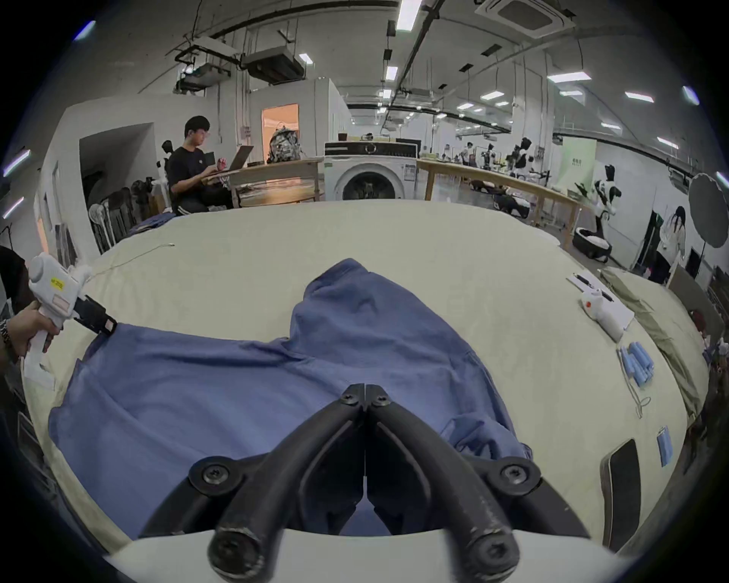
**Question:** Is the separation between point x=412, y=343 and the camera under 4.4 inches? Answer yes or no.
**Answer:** No.

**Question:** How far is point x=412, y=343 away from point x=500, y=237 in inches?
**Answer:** 20 inches.

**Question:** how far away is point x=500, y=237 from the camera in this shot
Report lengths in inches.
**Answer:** 22 inches.

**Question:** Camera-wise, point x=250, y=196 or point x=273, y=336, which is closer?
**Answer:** Point x=273, y=336.

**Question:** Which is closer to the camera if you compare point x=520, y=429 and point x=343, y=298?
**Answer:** Point x=520, y=429.

